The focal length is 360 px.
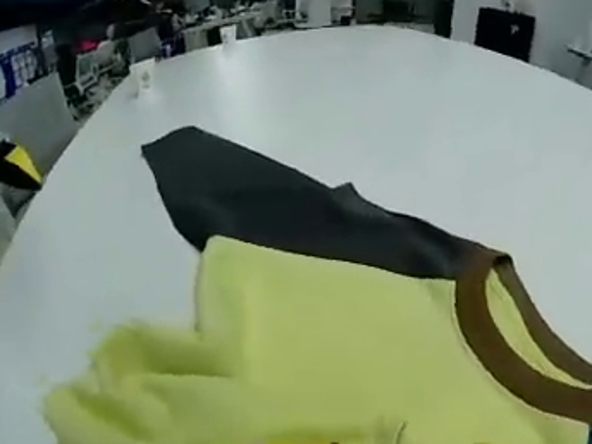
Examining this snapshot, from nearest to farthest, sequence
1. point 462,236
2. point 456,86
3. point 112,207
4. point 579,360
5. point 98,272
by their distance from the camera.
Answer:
point 579,360 < point 462,236 < point 98,272 < point 112,207 < point 456,86

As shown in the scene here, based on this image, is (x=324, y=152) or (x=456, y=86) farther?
(x=456, y=86)

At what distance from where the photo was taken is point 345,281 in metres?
0.219

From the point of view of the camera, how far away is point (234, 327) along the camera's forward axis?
191 mm

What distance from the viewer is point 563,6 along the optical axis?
5.426 feet

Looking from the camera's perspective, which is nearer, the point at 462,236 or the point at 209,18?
the point at 462,236

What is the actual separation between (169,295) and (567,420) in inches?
9.94

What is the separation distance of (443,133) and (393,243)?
229 mm

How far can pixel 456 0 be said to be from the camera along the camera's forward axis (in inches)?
94.31

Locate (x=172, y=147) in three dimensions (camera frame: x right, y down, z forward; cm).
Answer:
(-16.8, -10.1, 46.0)

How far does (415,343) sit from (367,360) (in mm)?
27

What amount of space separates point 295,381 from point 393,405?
0.049 meters

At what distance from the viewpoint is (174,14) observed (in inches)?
176.04

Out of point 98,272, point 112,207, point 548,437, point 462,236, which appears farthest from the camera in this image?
point 112,207

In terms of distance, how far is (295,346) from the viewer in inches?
7.15

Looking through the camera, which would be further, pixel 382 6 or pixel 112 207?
pixel 382 6

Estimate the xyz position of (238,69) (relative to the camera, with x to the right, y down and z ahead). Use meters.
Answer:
(-0.157, -0.368, 0.826)

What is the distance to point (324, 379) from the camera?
16.3cm

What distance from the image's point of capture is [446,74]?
649 mm

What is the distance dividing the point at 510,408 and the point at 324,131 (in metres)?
0.363

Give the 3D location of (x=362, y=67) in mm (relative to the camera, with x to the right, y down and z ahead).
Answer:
(121, -329, 713)

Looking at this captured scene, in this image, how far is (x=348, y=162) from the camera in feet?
1.169
